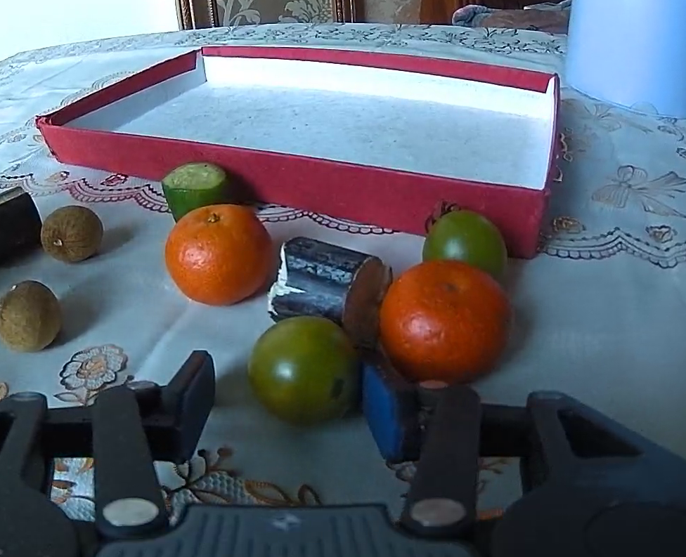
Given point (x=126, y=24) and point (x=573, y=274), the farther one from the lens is point (x=126, y=24).
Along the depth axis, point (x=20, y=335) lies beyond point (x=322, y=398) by 2.6 cm.
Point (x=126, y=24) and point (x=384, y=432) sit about 108.9 cm from each other.
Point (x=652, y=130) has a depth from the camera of 34.7 cm.
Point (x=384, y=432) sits 10.8 cm from the camera.
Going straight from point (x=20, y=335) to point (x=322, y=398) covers 11.9 cm.
